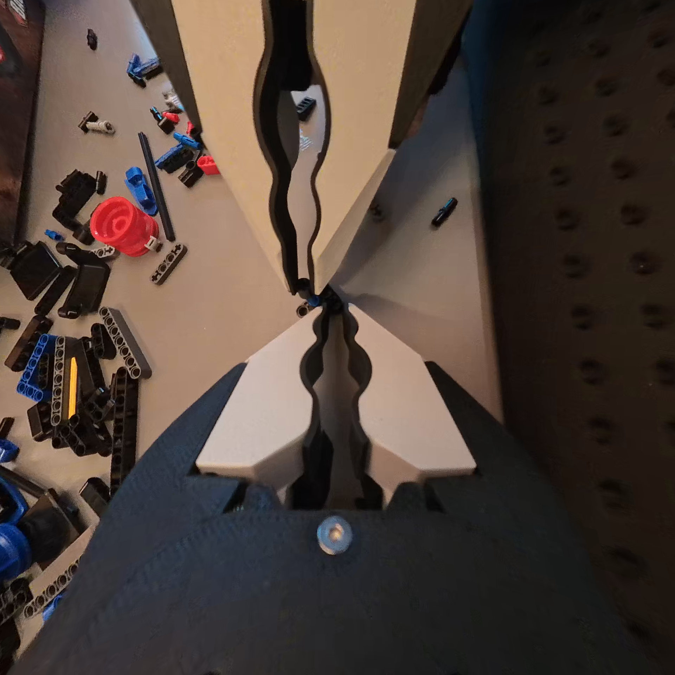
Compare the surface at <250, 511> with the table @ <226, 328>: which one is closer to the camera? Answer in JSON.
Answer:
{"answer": "surface at <250, 511>"}
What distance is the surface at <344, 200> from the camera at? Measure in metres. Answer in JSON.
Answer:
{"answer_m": 0.097}
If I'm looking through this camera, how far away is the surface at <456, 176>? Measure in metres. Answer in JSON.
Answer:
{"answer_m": 0.157}
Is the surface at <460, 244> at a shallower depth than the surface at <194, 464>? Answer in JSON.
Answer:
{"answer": false}
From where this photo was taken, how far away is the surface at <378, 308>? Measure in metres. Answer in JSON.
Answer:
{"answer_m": 0.152}
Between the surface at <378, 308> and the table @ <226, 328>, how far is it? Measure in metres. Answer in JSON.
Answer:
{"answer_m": 0.090}
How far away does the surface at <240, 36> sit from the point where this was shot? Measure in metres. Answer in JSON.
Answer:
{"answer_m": 0.075}
